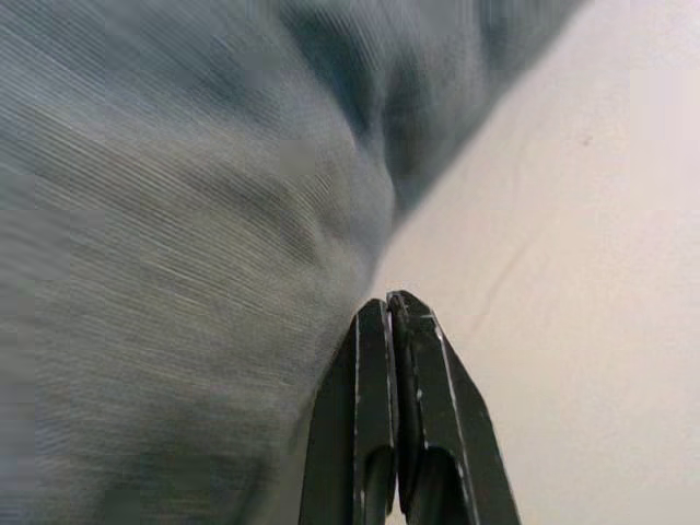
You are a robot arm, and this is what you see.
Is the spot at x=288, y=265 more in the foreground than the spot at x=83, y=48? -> No
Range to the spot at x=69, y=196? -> 67 mm
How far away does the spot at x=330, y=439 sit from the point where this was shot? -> 68 mm
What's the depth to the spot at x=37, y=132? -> 66 mm
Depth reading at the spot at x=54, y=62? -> 66 mm
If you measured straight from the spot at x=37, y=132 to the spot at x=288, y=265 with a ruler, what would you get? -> 46 mm
